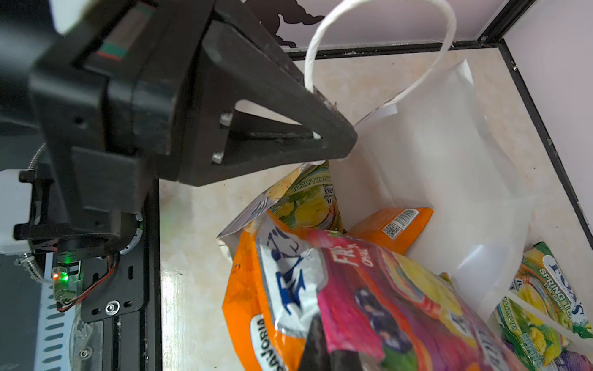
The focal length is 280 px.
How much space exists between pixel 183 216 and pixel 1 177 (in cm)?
19.2

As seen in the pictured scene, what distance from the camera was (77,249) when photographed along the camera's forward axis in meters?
0.30

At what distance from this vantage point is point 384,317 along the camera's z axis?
0.09m

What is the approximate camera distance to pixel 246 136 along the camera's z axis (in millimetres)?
144

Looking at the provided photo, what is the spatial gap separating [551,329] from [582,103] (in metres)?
0.38

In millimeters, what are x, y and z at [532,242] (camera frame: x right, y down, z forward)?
(408, 91, 452)

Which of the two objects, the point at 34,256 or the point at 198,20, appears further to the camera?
the point at 34,256

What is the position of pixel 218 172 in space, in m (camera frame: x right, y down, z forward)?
(-0.035, -0.006, 0.134)

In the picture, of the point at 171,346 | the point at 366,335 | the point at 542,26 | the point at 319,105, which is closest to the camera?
the point at 366,335

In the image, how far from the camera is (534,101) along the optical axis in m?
0.55

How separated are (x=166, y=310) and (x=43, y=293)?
0.14 m

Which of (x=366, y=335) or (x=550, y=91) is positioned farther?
(x=550, y=91)

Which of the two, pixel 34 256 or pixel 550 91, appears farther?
pixel 550 91

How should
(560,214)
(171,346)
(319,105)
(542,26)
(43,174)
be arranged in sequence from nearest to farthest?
(319,105) < (43,174) < (171,346) < (560,214) < (542,26)

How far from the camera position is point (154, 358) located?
0.39 m

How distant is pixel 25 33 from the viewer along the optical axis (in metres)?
0.09

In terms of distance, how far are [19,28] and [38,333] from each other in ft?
1.40

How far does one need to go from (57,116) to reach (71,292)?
0.39 metres

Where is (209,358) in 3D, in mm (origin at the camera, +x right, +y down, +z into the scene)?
(-107, 203, 390)

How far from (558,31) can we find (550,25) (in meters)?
0.02

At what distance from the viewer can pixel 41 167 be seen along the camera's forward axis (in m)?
0.29

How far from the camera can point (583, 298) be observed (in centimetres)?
43.2

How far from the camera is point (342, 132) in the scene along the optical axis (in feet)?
0.44
